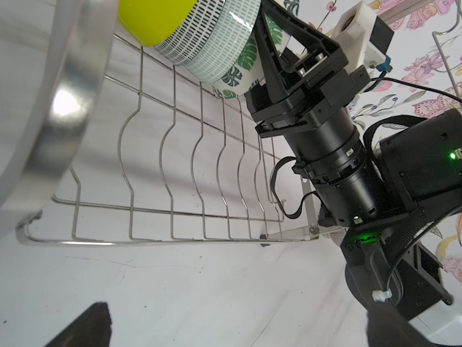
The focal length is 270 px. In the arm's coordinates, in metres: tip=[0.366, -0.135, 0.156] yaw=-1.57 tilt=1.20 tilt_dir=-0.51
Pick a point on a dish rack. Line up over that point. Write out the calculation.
Dish rack: at (220, 206)
Spot straight below the gripper: (60, 320)
Gap right in the image ≈ 0.149 m
Gap up in the image ≈ 0.115 m
Image right, in the arm's axes = (cos(yaw), sin(yaw)) = (cos(-1.57), sin(-1.57)) = (0.001, -1.000)
Image up, in the arm's axes = (-sin(yaw), cos(yaw)) = (1.000, 0.001)
Move = gap right * image right + gap up * image up = 0.149 * (0.001, -1.000) + 0.115 * (1.000, 0.001) = (0.115, -0.149) m
Goal = tip + move = (0.366, -0.135) + (0.115, -0.149) = (0.481, -0.284) m
Distance to move = sqrt(0.115^2 + (-0.149)^2) = 0.188 m
Already lined up (within 0.02 m)? 0.188 >= 0.02, so no
